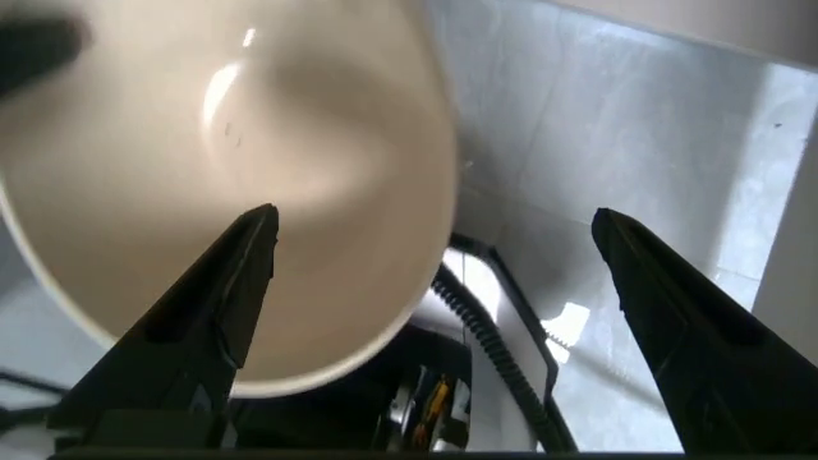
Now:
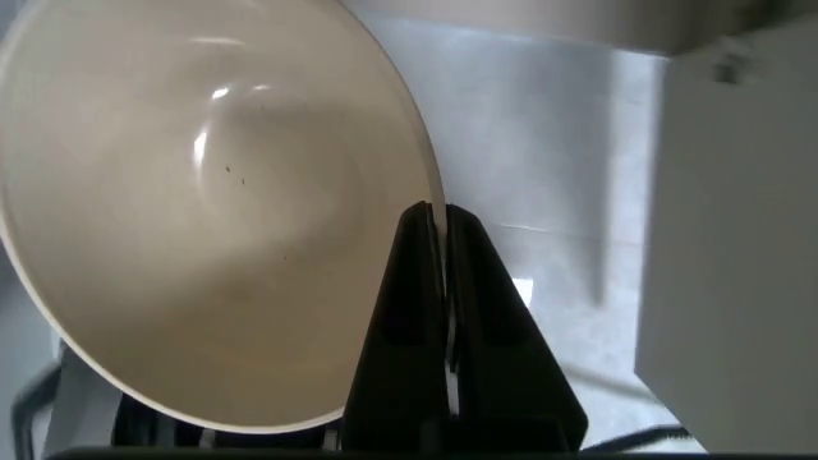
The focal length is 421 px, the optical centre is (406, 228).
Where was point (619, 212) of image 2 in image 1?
[733, 240]
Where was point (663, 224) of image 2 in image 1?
[794, 257]
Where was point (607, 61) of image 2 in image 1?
[756, 77]
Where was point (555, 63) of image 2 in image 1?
[695, 72]
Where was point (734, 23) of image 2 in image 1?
out of view
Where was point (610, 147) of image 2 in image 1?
[738, 169]
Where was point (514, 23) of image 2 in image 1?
[670, 22]
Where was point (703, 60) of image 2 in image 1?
out of view
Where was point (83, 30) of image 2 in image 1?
out of view
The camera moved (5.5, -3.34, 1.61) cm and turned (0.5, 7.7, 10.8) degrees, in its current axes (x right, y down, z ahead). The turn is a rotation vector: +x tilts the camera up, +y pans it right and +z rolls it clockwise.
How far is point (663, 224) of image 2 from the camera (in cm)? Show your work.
In image 1: (794, 257)
Lens distortion: small
Without the rotation = (794, 257) rotated by (-0.5, -7.7, -10.8) degrees = (700, 197)
Disparity in x = 700 − 663 = 37 px
Pixels from centre = 700 − 406 = 294 px
Depth = (focal length × move right − pixels from centre × move ahead) ÷ disparity = (421 × 5.5 − 294 × 1.61) ÷ 37 = (2315.5 − 473.34) ÷ 37 = 1842.16 ÷ 37 = 49.8 cm
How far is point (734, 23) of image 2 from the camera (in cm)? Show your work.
In image 1: out of view, so can't triangulate
Estimated depth ≈ 38.5 cm
